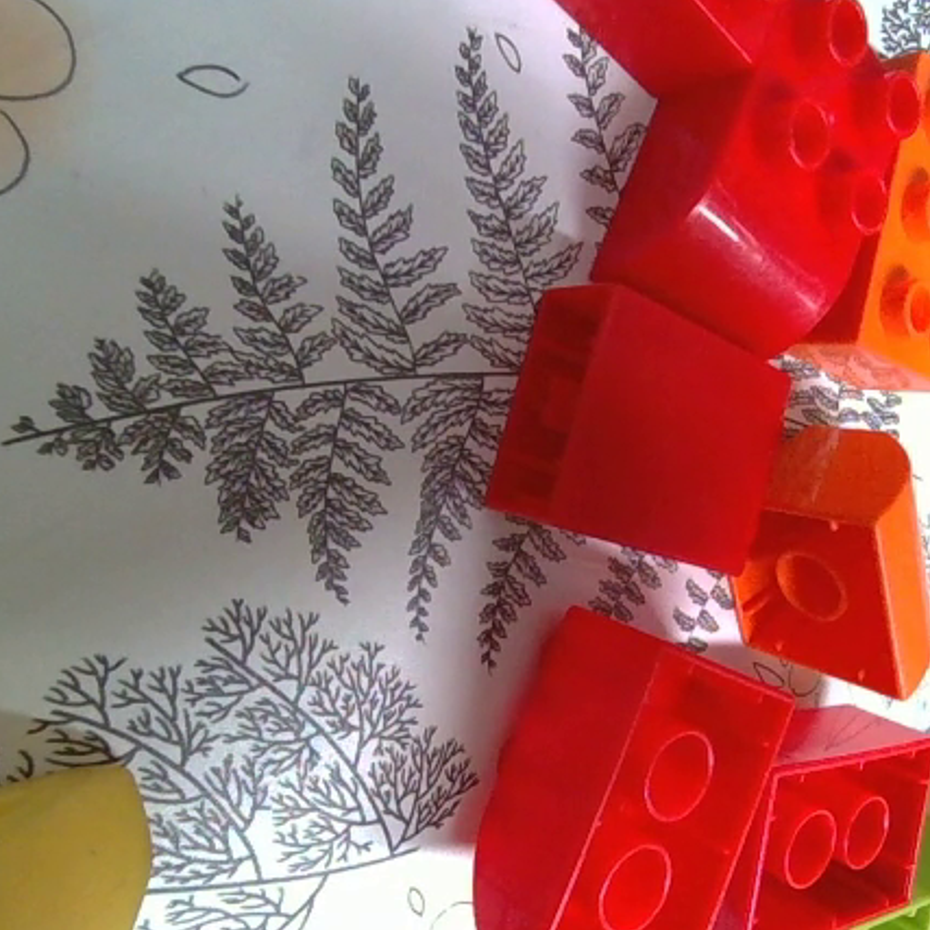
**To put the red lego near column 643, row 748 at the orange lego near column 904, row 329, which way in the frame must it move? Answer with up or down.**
Up

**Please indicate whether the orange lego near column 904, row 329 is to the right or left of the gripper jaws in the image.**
Right

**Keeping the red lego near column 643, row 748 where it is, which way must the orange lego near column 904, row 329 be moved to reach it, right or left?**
Left

